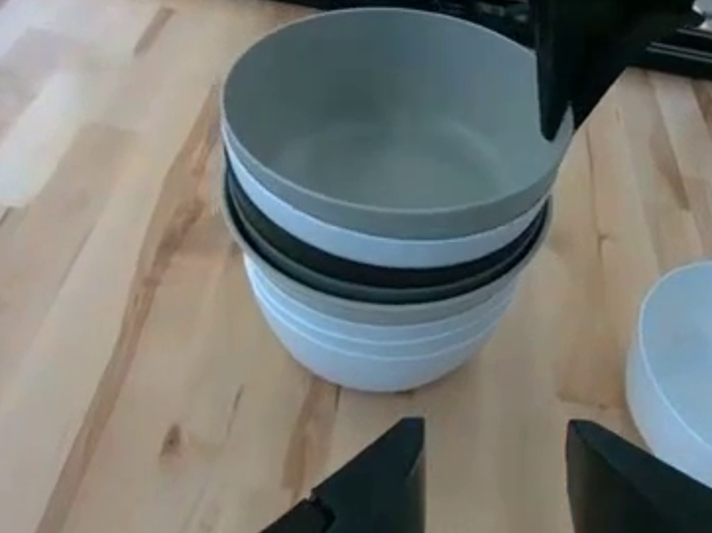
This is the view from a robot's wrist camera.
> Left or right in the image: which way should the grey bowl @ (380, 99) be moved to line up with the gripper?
right
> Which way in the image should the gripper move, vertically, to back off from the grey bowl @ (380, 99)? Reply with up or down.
down
